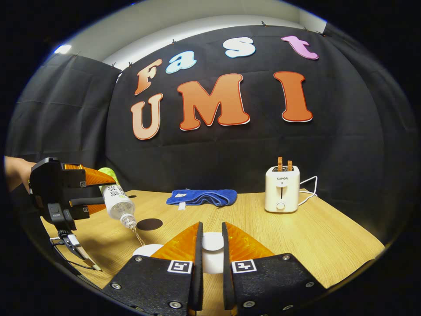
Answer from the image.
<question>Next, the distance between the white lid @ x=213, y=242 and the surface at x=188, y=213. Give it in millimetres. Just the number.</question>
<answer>415</answer>
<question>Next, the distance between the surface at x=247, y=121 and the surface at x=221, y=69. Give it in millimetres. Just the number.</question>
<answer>353</answer>
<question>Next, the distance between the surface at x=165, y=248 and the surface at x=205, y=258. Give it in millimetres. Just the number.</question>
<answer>34</answer>
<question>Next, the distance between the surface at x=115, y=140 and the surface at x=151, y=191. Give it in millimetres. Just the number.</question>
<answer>533</answer>
